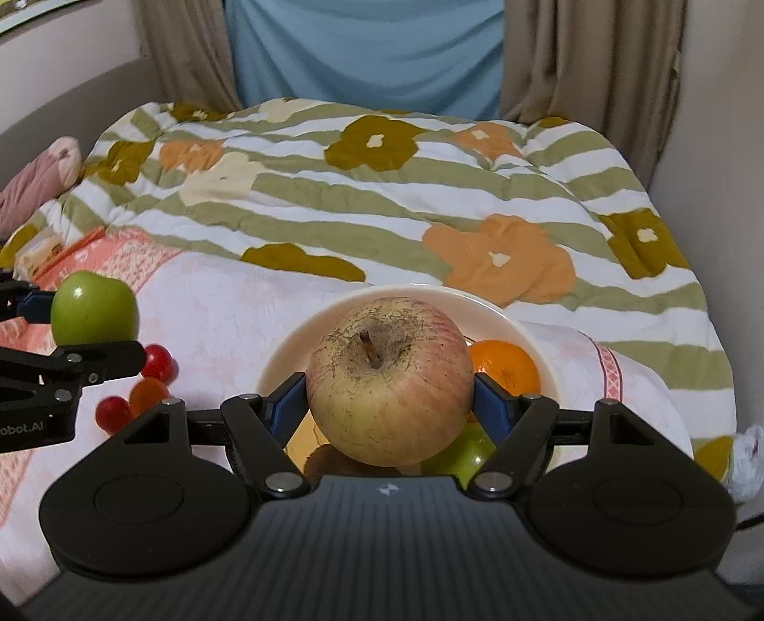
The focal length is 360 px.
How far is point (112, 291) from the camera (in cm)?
13.4
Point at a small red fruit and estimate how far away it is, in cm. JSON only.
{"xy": [112, 412], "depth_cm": 19.8}
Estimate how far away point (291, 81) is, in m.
1.31
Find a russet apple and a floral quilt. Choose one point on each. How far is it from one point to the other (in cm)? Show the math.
Russet apple: at (391, 382), depth ≈ 11.2 cm
Floral quilt: at (537, 219), depth ≈ 65.4 cm
Gap across the image ≈ 34.6 cm
Depth gap = 65.4 − 11.2 = 54.2 cm
Distance = √(gap across the image² + depth gap²) = √(34.6² + 54.2²) = 64.3 cm
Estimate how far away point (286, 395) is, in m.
0.11
